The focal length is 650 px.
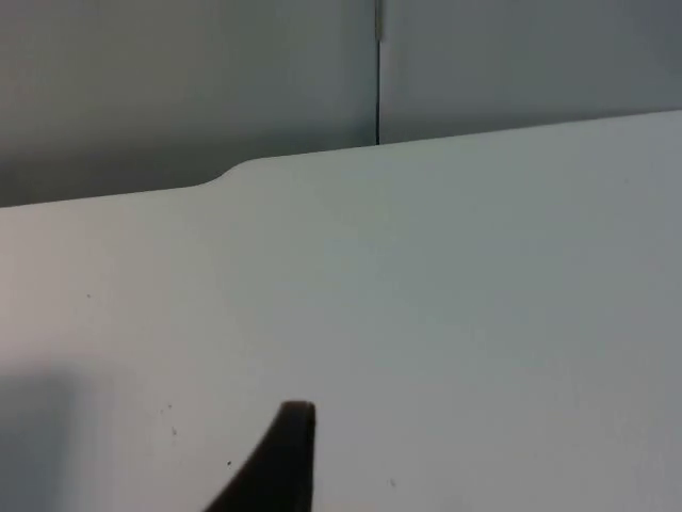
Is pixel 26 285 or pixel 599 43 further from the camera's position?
pixel 599 43

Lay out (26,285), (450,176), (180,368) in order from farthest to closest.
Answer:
1. (450,176)
2. (26,285)
3. (180,368)

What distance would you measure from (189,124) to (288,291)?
0.734ft

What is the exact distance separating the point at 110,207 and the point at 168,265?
0.330 ft

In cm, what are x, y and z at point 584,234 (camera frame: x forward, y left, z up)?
(53.5, -20.0, 3.3)

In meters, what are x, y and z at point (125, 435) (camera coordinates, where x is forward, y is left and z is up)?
(0.421, 0.138, -0.104)

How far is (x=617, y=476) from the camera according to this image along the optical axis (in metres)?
0.389

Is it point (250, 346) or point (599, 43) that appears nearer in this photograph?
point (250, 346)

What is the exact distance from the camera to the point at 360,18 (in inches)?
22.45

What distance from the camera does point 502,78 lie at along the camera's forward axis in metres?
0.626

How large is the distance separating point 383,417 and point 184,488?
0.426ft

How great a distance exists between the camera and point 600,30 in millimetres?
596

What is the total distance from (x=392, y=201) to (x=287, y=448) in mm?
491

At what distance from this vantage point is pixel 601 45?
607 millimetres

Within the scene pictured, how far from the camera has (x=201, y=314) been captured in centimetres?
49.1

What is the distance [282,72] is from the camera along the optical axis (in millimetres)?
598

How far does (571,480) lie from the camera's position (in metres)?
0.388
